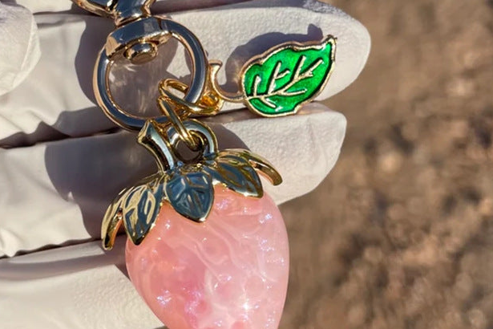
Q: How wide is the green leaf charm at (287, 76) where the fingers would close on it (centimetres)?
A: 1.2 centimetres.
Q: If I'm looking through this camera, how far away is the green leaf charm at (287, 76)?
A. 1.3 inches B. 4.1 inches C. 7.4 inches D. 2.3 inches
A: C
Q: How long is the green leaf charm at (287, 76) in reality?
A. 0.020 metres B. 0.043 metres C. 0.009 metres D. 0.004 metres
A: A
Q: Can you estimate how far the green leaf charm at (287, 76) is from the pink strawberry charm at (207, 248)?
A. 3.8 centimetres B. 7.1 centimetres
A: A
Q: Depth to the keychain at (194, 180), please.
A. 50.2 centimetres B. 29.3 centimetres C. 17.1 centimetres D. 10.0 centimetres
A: C
